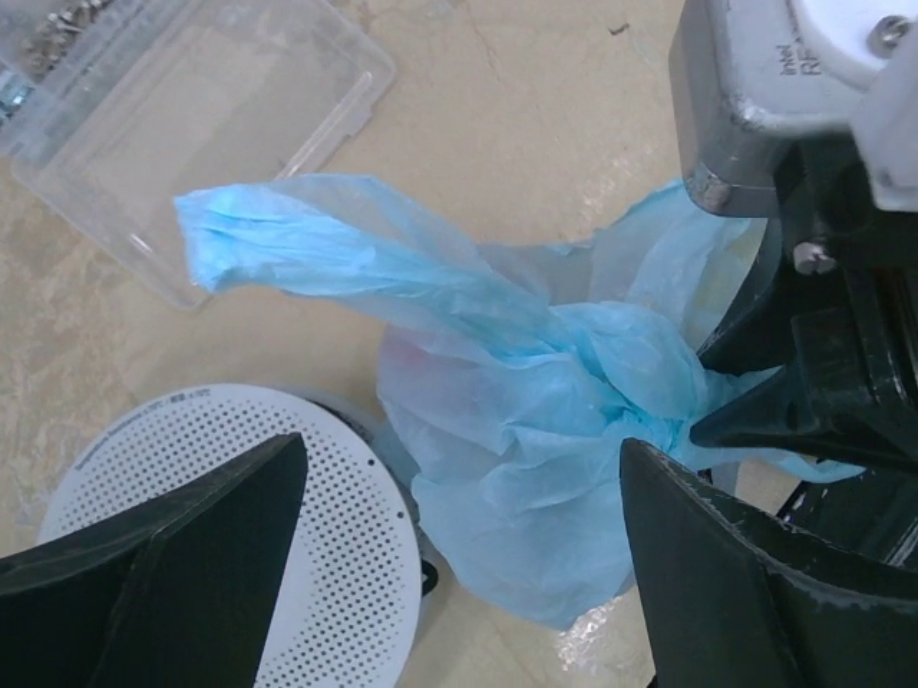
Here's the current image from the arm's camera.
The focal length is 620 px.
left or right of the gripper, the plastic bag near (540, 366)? Right.
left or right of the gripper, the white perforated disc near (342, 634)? Left.
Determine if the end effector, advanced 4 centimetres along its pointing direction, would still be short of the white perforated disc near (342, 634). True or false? False.
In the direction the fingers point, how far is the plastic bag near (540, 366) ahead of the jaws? 6.8 centimetres.
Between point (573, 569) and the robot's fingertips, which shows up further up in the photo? The robot's fingertips.
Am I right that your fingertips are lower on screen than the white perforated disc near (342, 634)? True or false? False.
